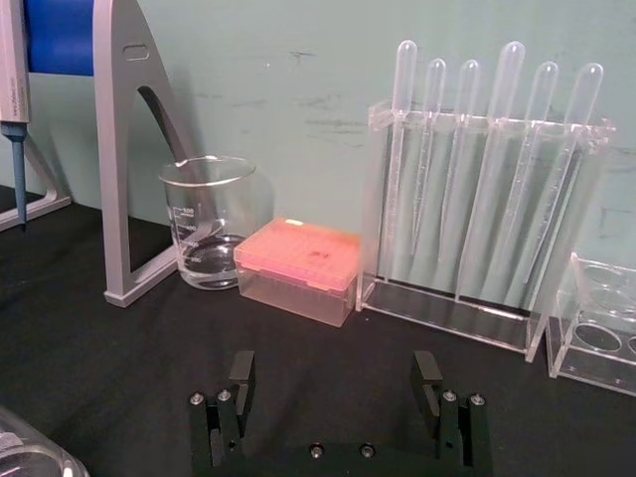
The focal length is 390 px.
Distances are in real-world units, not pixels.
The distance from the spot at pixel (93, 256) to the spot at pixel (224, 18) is 30.3 cm.
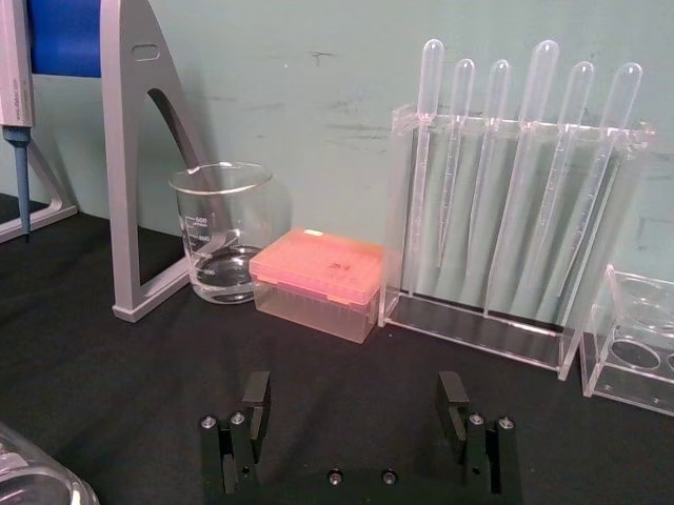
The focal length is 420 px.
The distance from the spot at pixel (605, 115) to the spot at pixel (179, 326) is 37.4 cm.
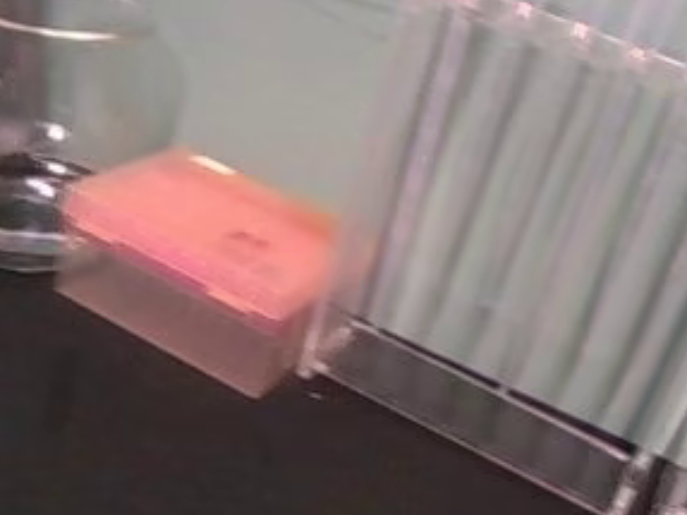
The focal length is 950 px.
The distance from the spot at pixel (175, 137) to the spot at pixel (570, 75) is 21.4 cm.
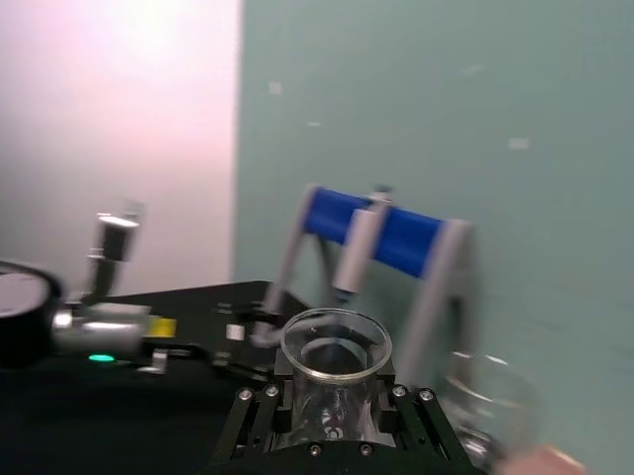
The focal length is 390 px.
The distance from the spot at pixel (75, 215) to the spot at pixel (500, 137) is 95.4 cm.
